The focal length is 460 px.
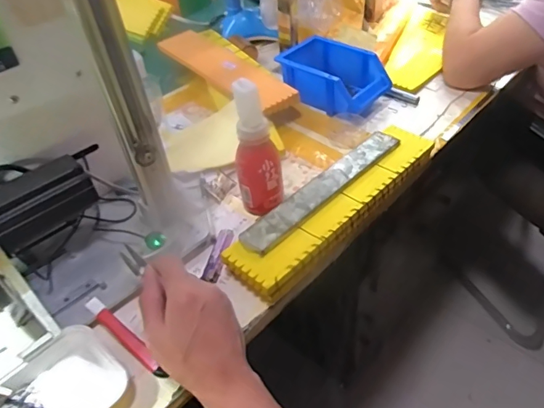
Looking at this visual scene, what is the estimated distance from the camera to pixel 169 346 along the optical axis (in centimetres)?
45.1

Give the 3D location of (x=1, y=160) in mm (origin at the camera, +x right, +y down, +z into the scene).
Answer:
(-321, -53, 583)

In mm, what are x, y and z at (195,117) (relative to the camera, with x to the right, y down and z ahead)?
(-146, -168, 903)

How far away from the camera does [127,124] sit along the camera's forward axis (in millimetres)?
521

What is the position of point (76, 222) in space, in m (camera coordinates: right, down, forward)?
(-0.258, 0.024, 0.642)

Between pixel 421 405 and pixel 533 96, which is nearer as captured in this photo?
pixel 533 96

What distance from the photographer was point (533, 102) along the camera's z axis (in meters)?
0.947

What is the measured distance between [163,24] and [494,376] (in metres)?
1.302

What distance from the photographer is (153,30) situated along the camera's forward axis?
48.12 inches

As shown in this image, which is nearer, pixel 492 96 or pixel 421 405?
pixel 492 96

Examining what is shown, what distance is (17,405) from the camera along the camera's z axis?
491 mm

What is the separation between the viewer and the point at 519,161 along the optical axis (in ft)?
3.245

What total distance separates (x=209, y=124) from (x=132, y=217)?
242 millimetres

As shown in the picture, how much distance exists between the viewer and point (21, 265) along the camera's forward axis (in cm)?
60.9

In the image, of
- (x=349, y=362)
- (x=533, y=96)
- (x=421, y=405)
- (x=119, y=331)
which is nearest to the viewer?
(x=119, y=331)

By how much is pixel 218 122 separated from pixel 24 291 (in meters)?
0.443

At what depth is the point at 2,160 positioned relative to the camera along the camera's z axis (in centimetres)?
58.4

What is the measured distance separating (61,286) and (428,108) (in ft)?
2.140

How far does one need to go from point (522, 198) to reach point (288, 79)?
0.604 meters

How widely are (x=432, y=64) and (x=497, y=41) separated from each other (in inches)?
7.03

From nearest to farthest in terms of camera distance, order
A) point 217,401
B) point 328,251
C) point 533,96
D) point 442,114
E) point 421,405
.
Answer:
point 217,401
point 328,251
point 442,114
point 533,96
point 421,405

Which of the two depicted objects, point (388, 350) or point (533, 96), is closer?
point (533, 96)

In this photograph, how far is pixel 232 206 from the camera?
678mm
